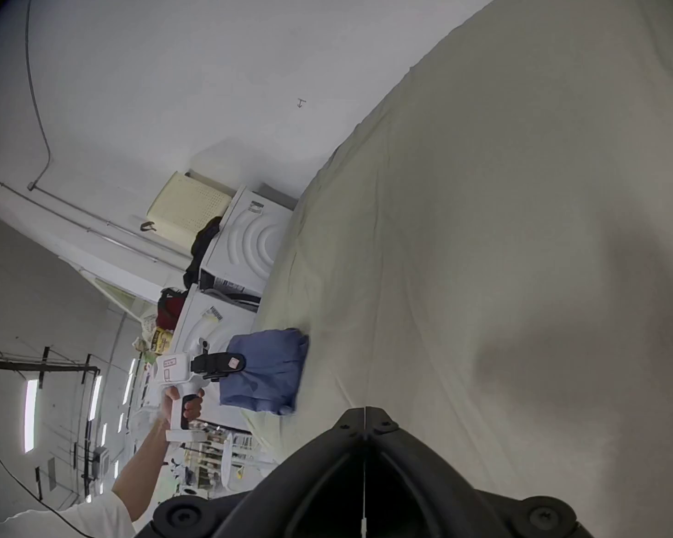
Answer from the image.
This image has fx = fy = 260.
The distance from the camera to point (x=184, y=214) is 146.6 cm.
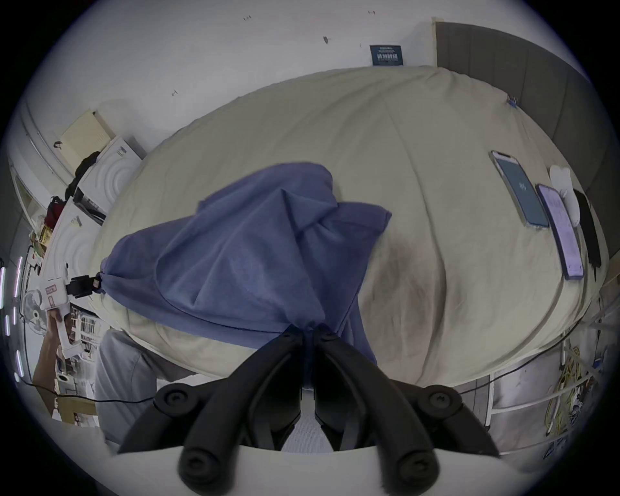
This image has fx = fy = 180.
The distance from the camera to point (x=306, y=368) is 8.8 cm.
